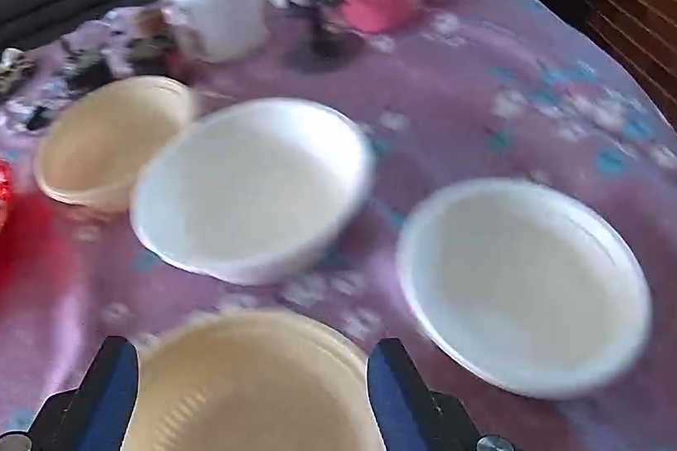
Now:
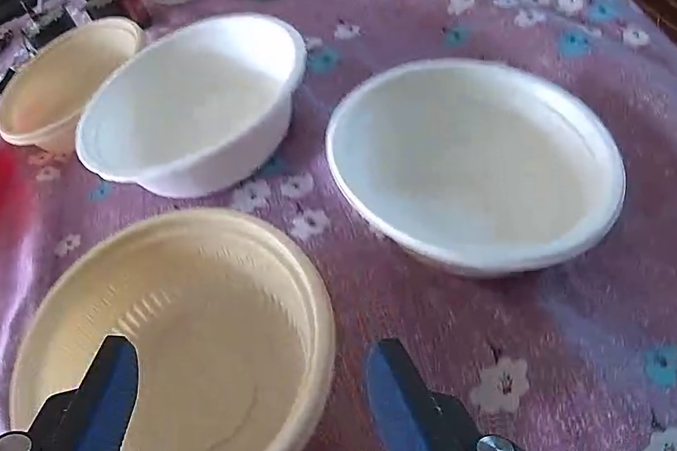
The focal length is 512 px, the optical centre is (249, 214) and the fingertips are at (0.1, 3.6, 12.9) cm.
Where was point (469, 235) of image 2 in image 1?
[513, 353]
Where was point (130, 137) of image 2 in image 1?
[188, 220]
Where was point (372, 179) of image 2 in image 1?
[431, 293]
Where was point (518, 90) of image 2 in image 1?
[565, 219]
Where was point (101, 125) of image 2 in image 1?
[157, 202]
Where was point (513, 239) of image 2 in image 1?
[552, 359]
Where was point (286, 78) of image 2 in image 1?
[351, 180]
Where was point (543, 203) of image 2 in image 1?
[580, 328]
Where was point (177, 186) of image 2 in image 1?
[238, 277]
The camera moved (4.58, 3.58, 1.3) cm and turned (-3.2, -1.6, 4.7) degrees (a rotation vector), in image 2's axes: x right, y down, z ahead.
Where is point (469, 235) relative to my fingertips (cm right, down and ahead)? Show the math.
In image 1: (513, 353)
Lens distortion: too large to triangulate
Depth by eye ≈ 22.0 cm
Right of the camera ≈ 10.1 cm
Down from the camera ≈ 1.0 cm
Offset = (right, down, depth) - fingertips = (10.1, 1.0, 22.0) - (0.1, 3.6, 12.9) = (10.0, -2.6, 9.1) cm
If I closed now, would that point be between the fingertips? no
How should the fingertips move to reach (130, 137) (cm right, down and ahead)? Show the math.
In image 1: (188, 220)
Lens distortion: small
With the camera's turn undone = (188, 220) rotated by (3.2, 1.6, -4.7) degrees = (202, 196)
Disparity in x = 202 - 130 = 72 px
Pixels from centre = 202 - 249 = -47 px
Depth = (focal length × move right - pixels from centre × move ahead) / disparity = (512 × 4.58 - (-47) × 1.3) / 72 = (2344.96 - (-61.1)) / 72 = 2406.06 / 72 = 33.4 cm
Right of the camera ≈ -8.0 cm
Down from the camera ≈ -5.2 cm
Offset = (right, down, depth) - fingertips = (-8.0, -5.2, 33.4) - (0.1, 3.6, 12.9) = (-8.1, -8.8, 20.5) cm
If I closed now, would that point be between the fingertips? no
